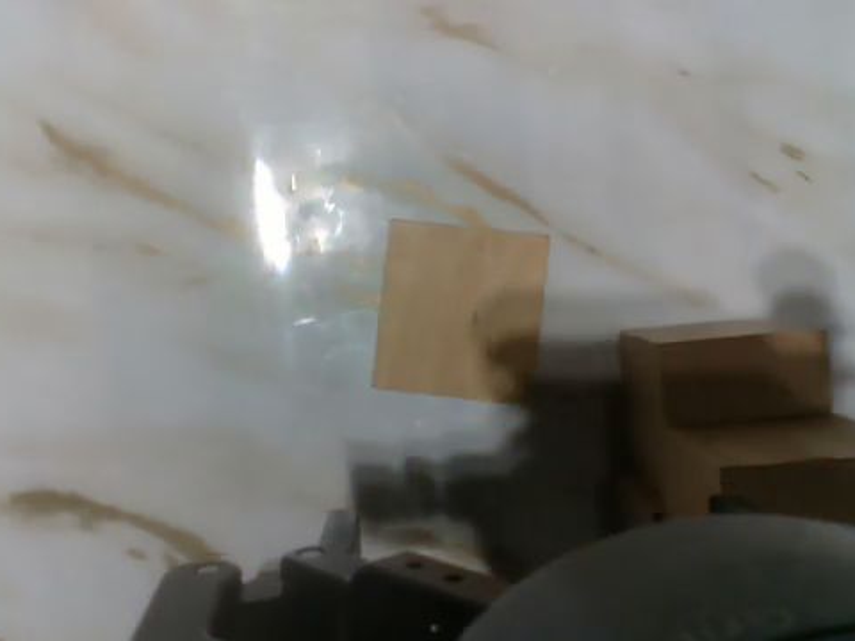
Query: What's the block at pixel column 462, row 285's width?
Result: 2.2 in.
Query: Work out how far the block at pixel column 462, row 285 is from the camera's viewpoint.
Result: 11.2 in.
